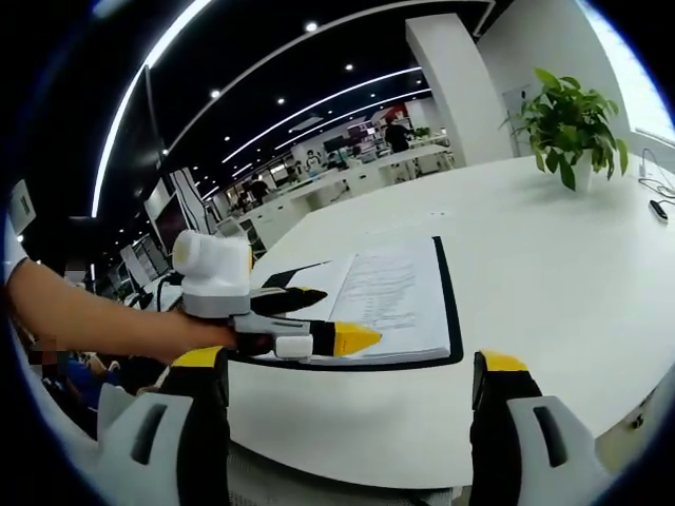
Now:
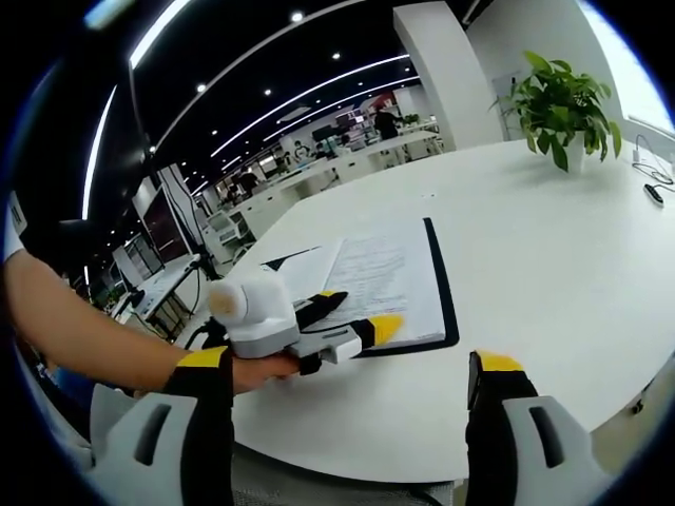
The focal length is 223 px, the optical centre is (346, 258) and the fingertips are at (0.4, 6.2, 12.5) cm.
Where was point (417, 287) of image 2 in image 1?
[425, 305]
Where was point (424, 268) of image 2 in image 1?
[432, 286]
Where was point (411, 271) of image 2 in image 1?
[421, 289]
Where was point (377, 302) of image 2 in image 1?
[386, 318]
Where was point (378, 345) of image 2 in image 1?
[386, 359]
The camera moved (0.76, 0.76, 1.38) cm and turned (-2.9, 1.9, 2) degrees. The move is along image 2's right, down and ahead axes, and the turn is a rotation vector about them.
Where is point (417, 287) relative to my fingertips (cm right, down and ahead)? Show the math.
Same point in image 1: (425, 305)
Lens distortion: small
With the camera's turn undone = (425, 305) rotated by (2.9, -1.9, -2) degrees = (417, 290)
Shift in y = 290 - 287 = 3 px, too small to triangulate
Depth by eye ~ 28.6 cm
Right of the camera ~ 9.5 cm
Down from the camera ~ 3.8 cm
From the fingertips = (right, down, depth) - fingertips = (9.5, 3.8, 28.6) - (0.4, 6.2, 12.5) = (9.1, -2.4, 16.1) cm
If I closed now, would that point be between the fingertips? no
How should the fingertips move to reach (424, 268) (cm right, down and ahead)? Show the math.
Same point in image 1: (432, 286)
Lens distortion: small
With the camera's turn undone = (432, 286) rotated by (2.9, -1.9, -2) degrees = (424, 271)
Shift in y = 271 - 268 = 3 px, too small to triangulate
Depth by eye ~ 31.4 cm
Right of the camera ~ 11.5 cm
Down from the camera ~ 1.4 cm
From the fingertips = (right, down, depth) - fingertips = (11.5, 1.4, 31.4) - (0.4, 6.2, 12.5) = (11.1, -4.8, 18.9) cm
If I closed now, would that point be between the fingertips? no
